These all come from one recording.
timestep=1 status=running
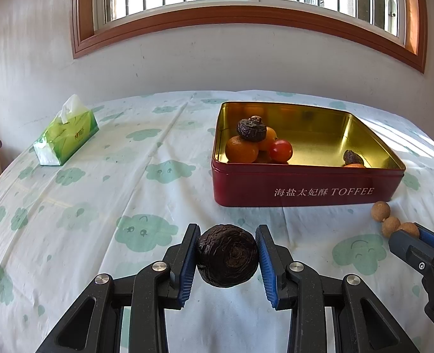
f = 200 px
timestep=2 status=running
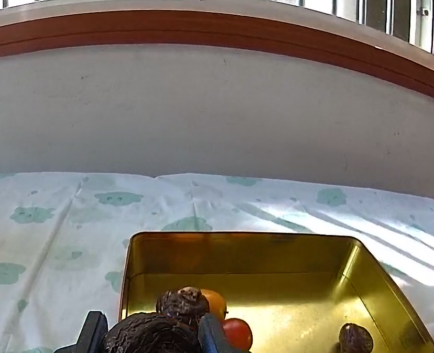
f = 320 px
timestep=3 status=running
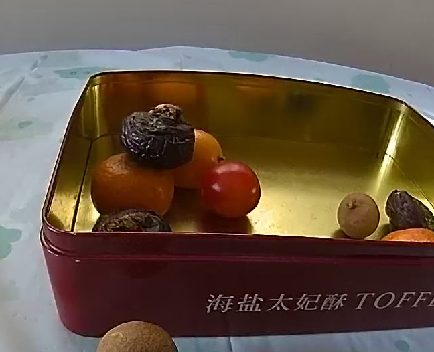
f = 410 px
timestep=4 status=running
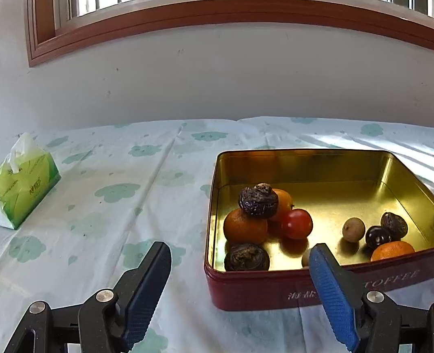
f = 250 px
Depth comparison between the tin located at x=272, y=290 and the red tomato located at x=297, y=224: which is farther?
The red tomato.
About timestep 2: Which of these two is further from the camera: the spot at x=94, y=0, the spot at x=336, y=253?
The spot at x=94, y=0.
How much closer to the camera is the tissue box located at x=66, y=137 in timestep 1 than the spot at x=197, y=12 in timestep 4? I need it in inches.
9.5 inches.
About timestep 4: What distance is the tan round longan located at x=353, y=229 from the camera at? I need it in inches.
Approx. 8.4 inches.
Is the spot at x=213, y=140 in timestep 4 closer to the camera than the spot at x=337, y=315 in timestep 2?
No.
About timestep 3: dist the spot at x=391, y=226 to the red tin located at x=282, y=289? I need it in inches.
Approx. 4.6 inches.
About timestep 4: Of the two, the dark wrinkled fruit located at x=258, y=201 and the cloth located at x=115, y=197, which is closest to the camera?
The dark wrinkled fruit.
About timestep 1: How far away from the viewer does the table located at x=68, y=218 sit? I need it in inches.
Approx. 7.3 inches.
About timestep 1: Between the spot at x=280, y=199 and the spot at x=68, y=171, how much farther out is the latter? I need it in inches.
Approx. 3.1 inches.
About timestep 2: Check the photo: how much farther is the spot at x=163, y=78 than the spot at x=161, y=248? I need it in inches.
Approx. 12.1 inches.
